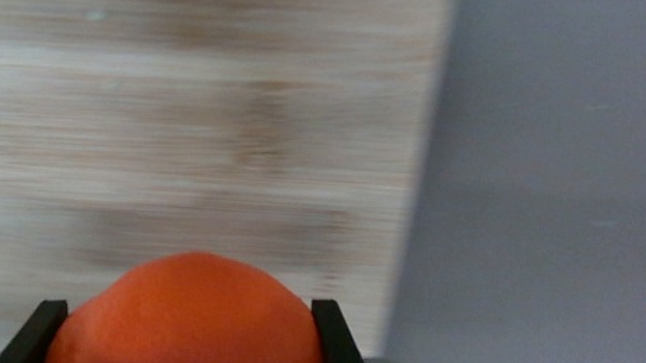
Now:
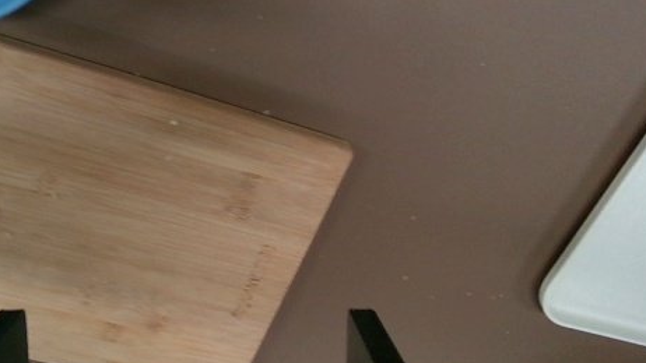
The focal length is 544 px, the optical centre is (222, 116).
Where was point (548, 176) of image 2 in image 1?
out of view
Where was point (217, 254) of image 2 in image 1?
[252, 246]
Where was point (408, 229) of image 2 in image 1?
[595, 130]
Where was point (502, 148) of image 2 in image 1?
out of view
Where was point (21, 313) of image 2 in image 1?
on the gripper
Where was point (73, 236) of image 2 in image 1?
[7, 262]
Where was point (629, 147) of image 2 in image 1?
out of view
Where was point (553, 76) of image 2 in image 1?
out of view
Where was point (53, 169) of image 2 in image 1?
out of view
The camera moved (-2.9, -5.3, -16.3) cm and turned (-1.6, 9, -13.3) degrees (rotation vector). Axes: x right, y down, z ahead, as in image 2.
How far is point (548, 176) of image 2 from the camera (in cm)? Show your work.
Match in image 1: out of view, so can't triangulate
Depth ~ 37.5 cm
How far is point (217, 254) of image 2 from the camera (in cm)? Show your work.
Match in image 1: (252, 246)
Lens distortion: small
Corrected for the turn = (252, 246) rotated by (1.6, -9, 13.3) degrees = (138, 225)
Shift in x = 138 - 217 = -79 px
Pixels from centre = 138 - 222 = -84 px
Depth = (focal length * move right - pixels from centre * move ahead) / shift = (544 * (-2.9) - (-84) * (-16.3)) / (-79) = (-1577.6 - 1369.2) / (-79) = -2946.8 / (-79) = 37.3 cm
